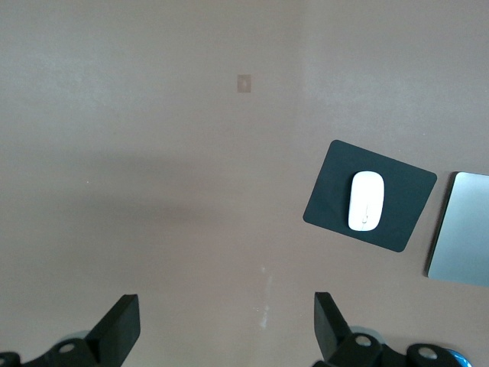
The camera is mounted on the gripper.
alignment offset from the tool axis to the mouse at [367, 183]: Right: 22cm; up: 4cm
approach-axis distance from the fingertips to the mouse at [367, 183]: 36cm
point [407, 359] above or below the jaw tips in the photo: Below
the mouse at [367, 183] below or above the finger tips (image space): Above
